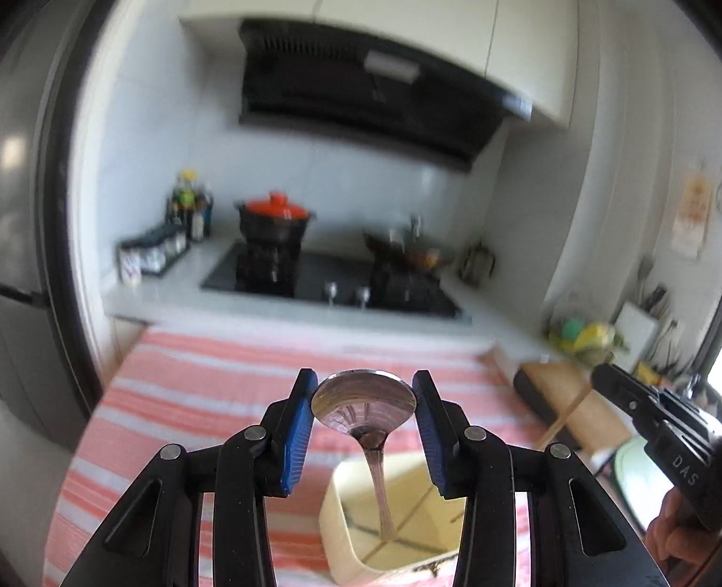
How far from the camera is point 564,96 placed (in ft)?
2.099

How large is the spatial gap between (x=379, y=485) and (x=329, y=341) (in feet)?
1.759

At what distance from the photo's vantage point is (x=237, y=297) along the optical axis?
2.093ft

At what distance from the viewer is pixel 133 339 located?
0.545m

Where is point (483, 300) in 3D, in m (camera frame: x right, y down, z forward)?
(0.460, 0.025, 1.028)

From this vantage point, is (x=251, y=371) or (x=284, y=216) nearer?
(x=251, y=371)

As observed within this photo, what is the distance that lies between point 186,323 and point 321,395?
1.858 ft

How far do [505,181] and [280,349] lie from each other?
1.086 meters

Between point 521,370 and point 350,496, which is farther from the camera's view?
point 521,370

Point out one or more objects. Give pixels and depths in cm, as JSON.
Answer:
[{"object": "cream holder", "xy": [366, 553], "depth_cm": 24.9}]

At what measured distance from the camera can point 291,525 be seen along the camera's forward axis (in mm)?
266

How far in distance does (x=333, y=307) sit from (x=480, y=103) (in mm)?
791

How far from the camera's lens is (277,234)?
75.8 centimetres

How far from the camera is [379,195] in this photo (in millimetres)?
1088

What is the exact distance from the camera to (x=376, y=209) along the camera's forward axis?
1110 millimetres

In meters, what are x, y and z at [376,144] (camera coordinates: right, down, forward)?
(0.054, -0.522, 0.932)

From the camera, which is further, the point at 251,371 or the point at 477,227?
the point at 477,227

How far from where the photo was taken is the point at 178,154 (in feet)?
2.512
